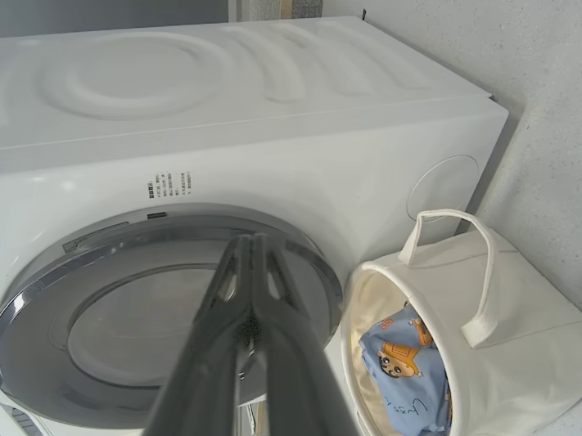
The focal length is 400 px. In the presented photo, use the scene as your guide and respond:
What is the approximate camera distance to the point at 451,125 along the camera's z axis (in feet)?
1.653

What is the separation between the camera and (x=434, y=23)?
695 millimetres

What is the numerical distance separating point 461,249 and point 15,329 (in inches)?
21.84

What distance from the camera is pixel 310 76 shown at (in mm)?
575

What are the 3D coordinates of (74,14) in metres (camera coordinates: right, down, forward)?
(-0.511, -0.480, 0.873)

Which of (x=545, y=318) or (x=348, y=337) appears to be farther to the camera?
(x=348, y=337)

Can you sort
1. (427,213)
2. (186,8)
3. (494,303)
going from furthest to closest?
(186,8) > (427,213) > (494,303)

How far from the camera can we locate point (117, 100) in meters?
0.473

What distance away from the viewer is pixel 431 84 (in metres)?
0.574

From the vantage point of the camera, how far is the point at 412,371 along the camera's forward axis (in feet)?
1.692

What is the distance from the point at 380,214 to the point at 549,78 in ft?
0.861

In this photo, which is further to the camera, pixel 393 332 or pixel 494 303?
pixel 393 332

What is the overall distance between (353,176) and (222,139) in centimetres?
16.7

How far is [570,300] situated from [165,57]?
63.5cm

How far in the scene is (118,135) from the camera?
41.9 cm

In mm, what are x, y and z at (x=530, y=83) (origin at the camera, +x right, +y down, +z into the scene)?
(307, -174, 534)

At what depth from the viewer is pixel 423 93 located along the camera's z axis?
55.1 centimetres

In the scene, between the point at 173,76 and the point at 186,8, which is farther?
the point at 186,8

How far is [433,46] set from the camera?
0.706 metres

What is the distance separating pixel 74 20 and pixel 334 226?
0.814 metres

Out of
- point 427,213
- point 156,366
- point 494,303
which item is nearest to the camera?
point 494,303

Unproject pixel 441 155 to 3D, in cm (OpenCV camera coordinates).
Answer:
(18.6, -7.9, 52.1)

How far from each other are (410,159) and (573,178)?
0.615 feet
